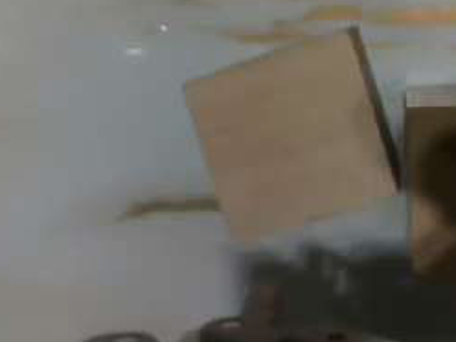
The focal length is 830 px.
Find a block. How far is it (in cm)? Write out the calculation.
Pixel: (289, 114)
Edge pixels: (208, 163), (382, 109)
Apparent size = √((382 - 208)² + (163 - 109)²) = 182 px
Actual size ≈ 5.1 cm
Depth = focal length · actual size / apparent size = 830 · 5.1 / 182 = 23.3 cm
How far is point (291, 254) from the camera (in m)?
0.29
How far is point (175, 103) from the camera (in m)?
0.29
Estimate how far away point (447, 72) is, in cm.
27.4
